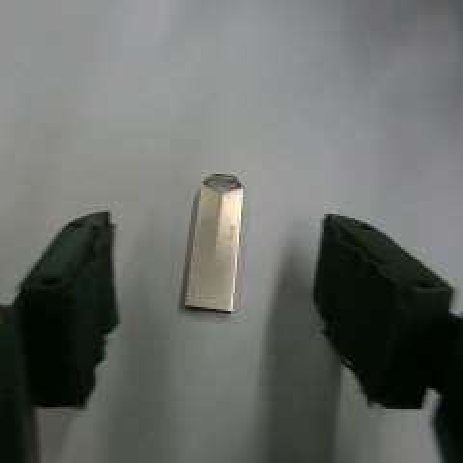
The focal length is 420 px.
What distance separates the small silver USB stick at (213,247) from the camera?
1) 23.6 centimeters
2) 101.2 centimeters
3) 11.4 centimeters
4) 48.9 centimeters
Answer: 3
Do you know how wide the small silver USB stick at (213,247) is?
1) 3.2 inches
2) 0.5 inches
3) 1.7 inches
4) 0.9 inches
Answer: 2
